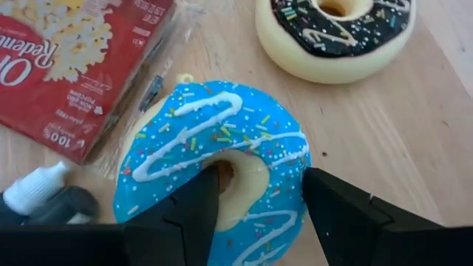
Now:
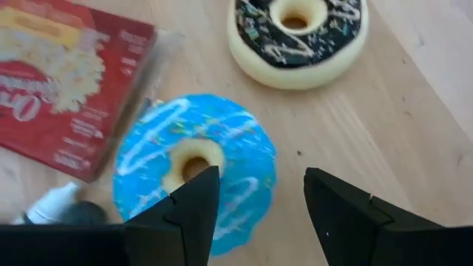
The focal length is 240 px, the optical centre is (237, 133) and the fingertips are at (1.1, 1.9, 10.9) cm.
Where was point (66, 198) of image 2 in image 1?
[52, 180]
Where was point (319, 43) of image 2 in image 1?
[363, 33]
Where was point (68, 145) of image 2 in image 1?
[60, 120]
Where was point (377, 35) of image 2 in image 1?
[416, 35]
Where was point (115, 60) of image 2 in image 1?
[126, 28]
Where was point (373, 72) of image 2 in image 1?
[409, 75]
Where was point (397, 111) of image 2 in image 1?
[434, 119]
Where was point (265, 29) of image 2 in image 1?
[304, 11]
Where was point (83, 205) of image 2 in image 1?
[72, 190]
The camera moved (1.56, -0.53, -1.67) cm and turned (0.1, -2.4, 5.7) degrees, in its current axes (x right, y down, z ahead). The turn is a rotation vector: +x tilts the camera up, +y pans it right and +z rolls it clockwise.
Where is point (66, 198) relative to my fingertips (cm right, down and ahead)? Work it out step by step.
In image 1: (52, 180)
Lens distortion: small
With the camera's turn undone = (52, 180) rotated by (-0.1, 2.4, -5.7) degrees = (73, 196)
Parallax in x = 73 − 66 = 7 px, too small to triangulate
Estimated depth ≈ 13.3 cm
Right of the camera ≈ -9.6 cm
Down from the camera ≈ 3.7 cm
From the fingertips = (right, down, depth) − fingertips = (-9.6, 3.7, 13.3) − (1.1, 1.9, 10.9) = (-10.7, 1.8, 2.4) cm
Between the fingers? no
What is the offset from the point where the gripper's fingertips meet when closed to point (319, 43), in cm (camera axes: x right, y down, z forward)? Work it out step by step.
In image 1: (363, 33)
Lens distortion: small
With the camera's turn undone = (363, 33) rotated by (-0.1, 2.4, -5.7) degrees = (365, 18)
Parallax in x = 365 − 319 = 46 px
Pixels from centre = 365 − 237 = 128 px
Depth = (focal length × move right − pixels from centre × move ahead) / parallax = (240 × 1.56 − 128 × (-1.67)) / 46 = (374.4 − (-213.76)) / 46 = 588.16 / 46 = 12.8 cm
Right of the camera = (x − centre x) × depth / focal length = (319 − 237) × 12.8 / 240 = 4.4 cm
Down from the camera = (y − centre y) × depth / focal length = (43 − 133) × 12.8 / 240 = -4.8 cm
From the fingertips = (right, down, depth) − fingertips = (4.4, -4.8, 12.8) − (1.1, 1.9, 10.9) = (3.3, -6.7, 1.9) cm
Between the fingers? no
